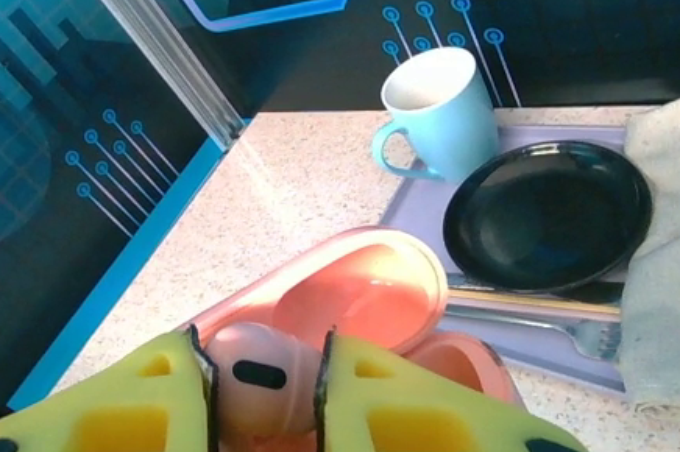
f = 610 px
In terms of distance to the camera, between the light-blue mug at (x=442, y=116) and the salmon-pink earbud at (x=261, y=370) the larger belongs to the light-blue mug.
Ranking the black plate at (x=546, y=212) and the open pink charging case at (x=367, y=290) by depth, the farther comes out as the black plate.
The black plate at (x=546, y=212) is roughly 15 cm across.
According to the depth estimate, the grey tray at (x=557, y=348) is 40 cm from the camera.
